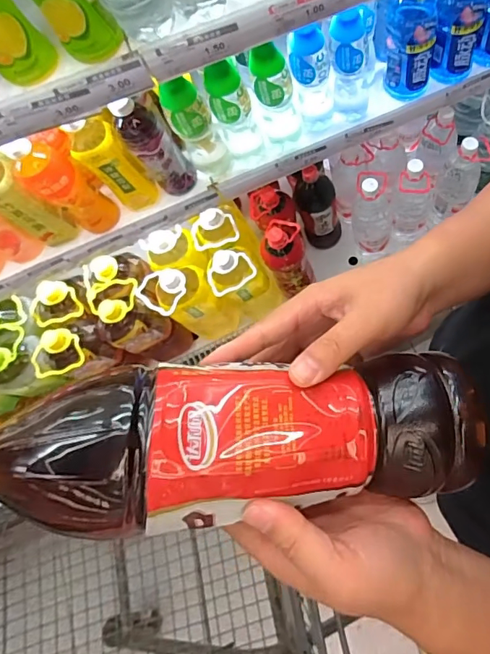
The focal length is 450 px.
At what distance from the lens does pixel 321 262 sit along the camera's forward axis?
112.6 cm

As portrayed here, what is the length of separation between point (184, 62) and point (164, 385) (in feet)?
1.38

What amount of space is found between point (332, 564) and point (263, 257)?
27.33 inches

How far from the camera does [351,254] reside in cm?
112.4

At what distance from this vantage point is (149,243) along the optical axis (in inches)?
36.14

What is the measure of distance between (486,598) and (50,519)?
25.2cm

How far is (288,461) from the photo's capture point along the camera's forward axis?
270mm

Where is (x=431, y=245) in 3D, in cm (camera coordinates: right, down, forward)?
(14.1, -6.3, 31.5)

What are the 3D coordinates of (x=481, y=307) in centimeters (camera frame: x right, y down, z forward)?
(21.3, -1.9, 37.6)

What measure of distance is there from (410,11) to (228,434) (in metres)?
0.73

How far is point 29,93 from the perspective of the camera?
0.52 m

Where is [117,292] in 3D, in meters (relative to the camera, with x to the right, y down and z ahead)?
(-0.234, -0.086, 0.955)

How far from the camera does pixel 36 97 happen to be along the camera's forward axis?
0.52 meters

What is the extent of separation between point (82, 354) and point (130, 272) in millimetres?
171

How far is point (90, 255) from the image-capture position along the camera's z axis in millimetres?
865

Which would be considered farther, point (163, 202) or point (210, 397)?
point (163, 202)

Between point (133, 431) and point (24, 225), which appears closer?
point (133, 431)

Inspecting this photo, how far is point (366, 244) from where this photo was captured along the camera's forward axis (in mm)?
986

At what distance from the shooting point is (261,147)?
78.1 cm

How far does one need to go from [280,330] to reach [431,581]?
0.559 ft
